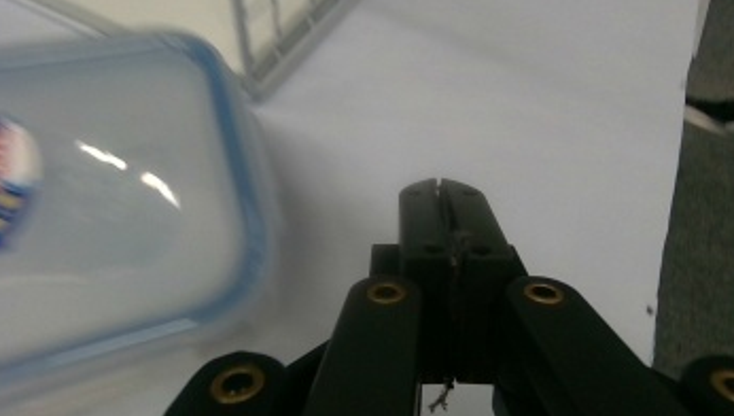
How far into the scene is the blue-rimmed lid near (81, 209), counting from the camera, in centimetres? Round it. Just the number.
16

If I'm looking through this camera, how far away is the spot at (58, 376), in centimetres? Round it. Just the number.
13

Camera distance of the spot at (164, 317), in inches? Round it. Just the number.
6

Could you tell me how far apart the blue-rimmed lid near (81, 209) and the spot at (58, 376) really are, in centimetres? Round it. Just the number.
6

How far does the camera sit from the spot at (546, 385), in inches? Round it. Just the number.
2

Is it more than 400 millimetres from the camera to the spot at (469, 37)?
no

